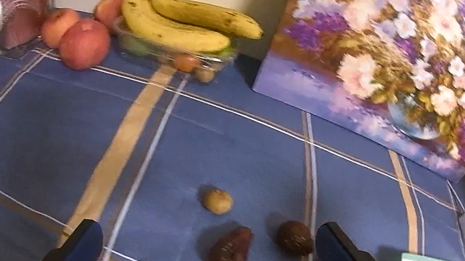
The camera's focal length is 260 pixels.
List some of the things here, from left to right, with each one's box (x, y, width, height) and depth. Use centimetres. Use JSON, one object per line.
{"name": "red apple", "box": [41, 8, 39, 40], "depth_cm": 30.5}
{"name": "red apple", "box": [59, 18, 51, 52], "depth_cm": 29.8}
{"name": "clear plastic fruit container", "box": [113, 17, 125, 66], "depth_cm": 35.5}
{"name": "green round fruit", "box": [121, 36, 30, 21], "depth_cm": 34.1}
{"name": "small orange fruit", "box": [173, 53, 27, 20], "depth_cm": 35.7}
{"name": "small tan round fruit", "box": [194, 67, 21, 17], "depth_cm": 35.8}
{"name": "small tan round fruit", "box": [203, 188, 30, 27], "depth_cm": 23.9}
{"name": "dark brown wrinkled fruit", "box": [275, 220, 38, 36], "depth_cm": 22.6}

